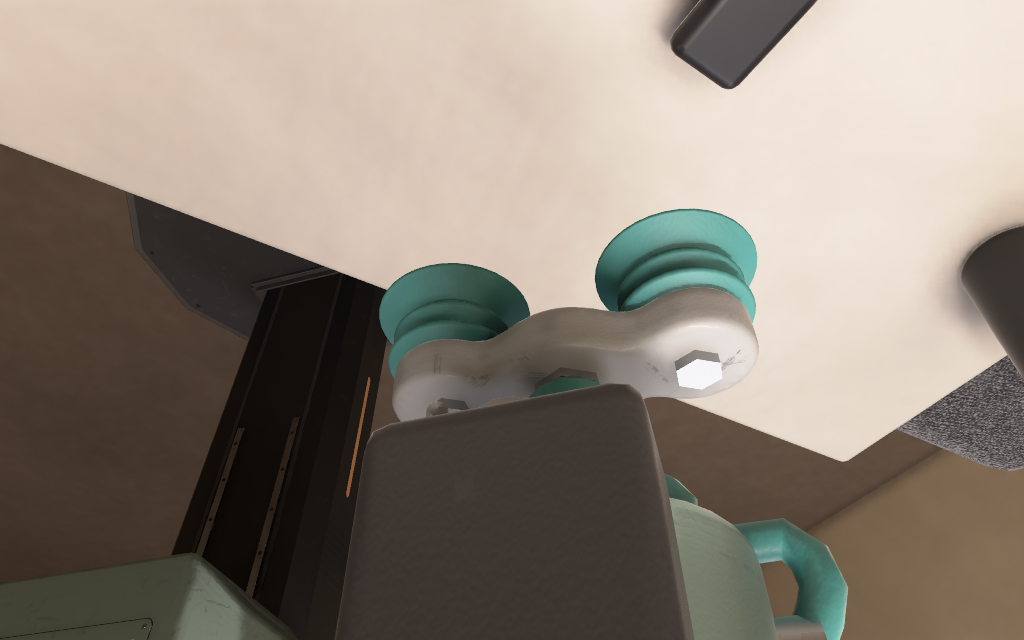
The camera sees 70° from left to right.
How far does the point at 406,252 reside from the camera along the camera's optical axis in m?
0.55

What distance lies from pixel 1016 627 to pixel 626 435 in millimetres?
2184

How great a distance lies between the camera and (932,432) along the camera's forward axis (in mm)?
1200

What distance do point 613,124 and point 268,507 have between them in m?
0.70

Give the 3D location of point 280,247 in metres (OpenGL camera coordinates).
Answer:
(-0.173, 0.054, -0.543)

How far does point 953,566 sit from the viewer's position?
1930 millimetres

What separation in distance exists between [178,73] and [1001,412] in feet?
4.11

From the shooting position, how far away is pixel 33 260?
159.6cm

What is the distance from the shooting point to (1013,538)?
182.0 cm

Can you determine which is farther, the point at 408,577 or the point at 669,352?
the point at 669,352

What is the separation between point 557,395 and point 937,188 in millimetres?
525

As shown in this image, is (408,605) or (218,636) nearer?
(408,605)

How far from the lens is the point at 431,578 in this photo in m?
0.07

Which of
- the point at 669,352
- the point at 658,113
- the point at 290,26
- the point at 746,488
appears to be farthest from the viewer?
the point at 746,488

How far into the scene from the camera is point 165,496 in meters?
2.27

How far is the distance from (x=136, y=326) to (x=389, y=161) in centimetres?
149.9

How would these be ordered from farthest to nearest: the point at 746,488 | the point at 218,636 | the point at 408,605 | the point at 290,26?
the point at 746,488 > the point at 218,636 > the point at 290,26 > the point at 408,605

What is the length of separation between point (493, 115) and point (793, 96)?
189 millimetres

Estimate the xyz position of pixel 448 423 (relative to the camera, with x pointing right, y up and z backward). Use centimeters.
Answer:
(-0.7, -1.1, -7.9)

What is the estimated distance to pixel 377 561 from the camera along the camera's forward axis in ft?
0.23

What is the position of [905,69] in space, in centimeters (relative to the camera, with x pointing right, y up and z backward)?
(24.0, 15.3, -44.2)

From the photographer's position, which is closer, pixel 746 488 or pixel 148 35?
pixel 148 35

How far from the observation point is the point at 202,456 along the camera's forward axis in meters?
2.12
